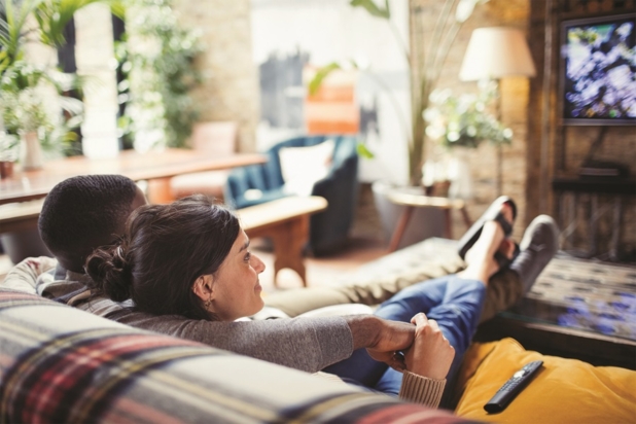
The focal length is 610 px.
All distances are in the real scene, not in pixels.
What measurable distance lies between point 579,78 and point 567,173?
26.6 inches

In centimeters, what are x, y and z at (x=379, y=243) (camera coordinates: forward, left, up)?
(523, -52, -27)

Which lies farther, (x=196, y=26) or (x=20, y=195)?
(x=196, y=26)

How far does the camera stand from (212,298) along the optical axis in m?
1.24

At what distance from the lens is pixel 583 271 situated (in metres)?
2.81

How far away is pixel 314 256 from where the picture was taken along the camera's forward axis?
16.1 ft

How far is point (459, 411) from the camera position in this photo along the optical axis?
1514mm

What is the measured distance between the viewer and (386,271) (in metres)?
2.86

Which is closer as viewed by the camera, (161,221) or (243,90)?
(161,221)

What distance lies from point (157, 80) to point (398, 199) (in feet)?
10.3

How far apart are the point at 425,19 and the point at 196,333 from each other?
13.5 feet

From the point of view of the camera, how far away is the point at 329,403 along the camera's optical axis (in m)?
0.63

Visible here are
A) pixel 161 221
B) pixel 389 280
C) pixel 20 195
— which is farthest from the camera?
pixel 20 195

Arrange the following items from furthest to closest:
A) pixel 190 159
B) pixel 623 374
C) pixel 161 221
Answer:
pixel 190 159 > pixel 623 374 > pixel 161 221

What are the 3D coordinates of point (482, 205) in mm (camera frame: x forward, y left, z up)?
(4621, -1243, 51)

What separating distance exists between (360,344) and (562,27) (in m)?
3.46

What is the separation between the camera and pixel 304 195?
489 centimetres

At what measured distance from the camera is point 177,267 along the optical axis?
1.18m

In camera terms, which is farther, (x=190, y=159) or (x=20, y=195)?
(x=190, y=159)

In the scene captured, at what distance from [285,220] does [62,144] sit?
188cm

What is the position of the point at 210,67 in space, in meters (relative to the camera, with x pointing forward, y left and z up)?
(6.27, 1.11, 1.49)

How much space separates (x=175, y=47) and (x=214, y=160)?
2.09 m

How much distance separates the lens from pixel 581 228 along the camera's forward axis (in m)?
4.32
